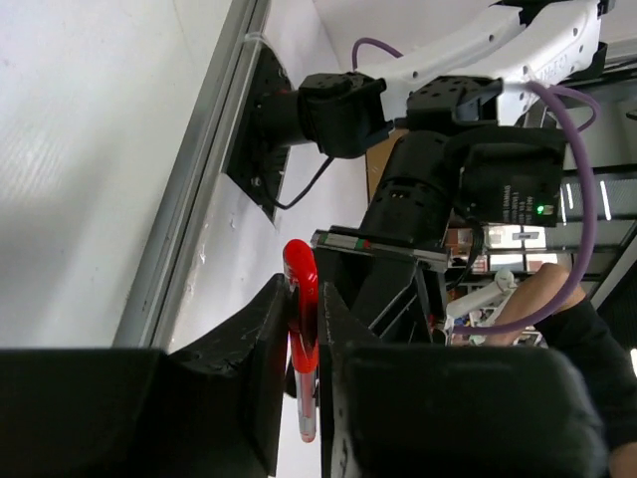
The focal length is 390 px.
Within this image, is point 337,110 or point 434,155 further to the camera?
point 337,110

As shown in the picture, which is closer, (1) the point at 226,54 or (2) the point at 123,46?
(2) the point at 123,46

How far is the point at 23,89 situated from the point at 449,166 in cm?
27.6

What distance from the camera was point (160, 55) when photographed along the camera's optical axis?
340mm

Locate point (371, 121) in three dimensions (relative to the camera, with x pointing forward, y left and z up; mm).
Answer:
(412, -56, 127)

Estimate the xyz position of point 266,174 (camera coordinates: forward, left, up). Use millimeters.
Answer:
(481, 64, 83)

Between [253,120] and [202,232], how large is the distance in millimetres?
158

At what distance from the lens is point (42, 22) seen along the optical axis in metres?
0.248

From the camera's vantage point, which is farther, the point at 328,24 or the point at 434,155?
the point at 328,24

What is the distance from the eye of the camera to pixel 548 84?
36.7 centimetres

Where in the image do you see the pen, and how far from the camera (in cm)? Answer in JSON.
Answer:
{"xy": [300, 263], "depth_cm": 12.1}

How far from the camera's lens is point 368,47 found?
0.700 meters

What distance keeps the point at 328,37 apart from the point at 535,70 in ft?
1.456

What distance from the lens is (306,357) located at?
141 mm

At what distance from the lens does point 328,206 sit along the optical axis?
69.4 centimetres

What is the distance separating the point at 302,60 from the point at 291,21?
55 millimetres

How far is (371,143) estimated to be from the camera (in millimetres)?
426

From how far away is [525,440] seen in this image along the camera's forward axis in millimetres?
30
